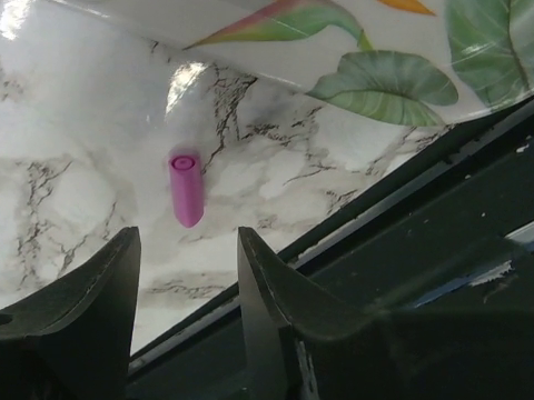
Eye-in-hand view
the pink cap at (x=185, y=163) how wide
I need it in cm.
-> 1.3 cm
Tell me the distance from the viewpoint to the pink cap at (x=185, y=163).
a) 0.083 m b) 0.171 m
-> b
